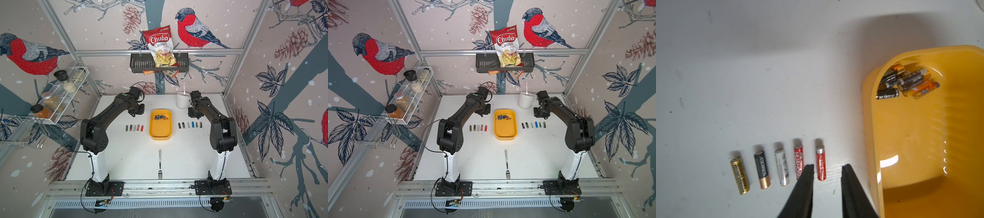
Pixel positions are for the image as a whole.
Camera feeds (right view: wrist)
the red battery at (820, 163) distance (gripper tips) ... 0.12 m
